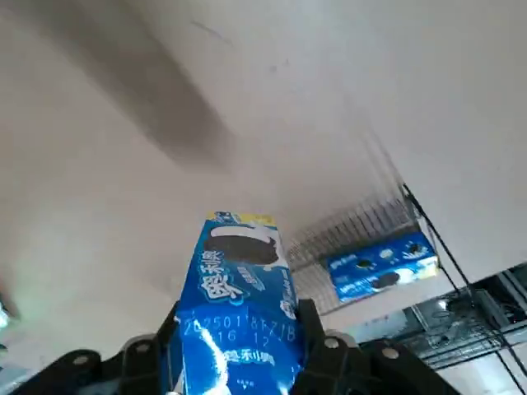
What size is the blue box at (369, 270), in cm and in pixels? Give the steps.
Physical size ≈ 16.9 cm
Edges: (333, 282), (434, 251)
Apparent size = √((434 - 333)² + (282 - 251)²) = 106 px
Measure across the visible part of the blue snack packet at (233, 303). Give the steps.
Physical size ≈ 4.9 cm
Edges: (178, 304), (295, 302)
Apparent size = √((295 - 178)² + (304 - 302)²) = 117 px
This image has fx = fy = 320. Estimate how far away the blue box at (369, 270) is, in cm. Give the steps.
Depth = focal length · physical size / apparent size = 320 · 16.9 / 106 = 51.0 cm
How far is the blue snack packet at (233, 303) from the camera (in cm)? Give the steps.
Depth = focal length · physical size / apparent size = 320 · 4.9 / 117 = 13.4 cm
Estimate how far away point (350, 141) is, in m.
0.409
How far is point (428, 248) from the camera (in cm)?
51.6
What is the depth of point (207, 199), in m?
0.446
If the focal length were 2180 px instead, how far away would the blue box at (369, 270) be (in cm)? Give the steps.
Depth = focal length · physical size / apparent size = 2180 · 16.9 / 106 = 347.6 cm
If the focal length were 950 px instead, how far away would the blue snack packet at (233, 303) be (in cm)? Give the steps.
Depth = focal length · physical size / apparent size = 950 · 4.9 / 117 = 39.8 cm
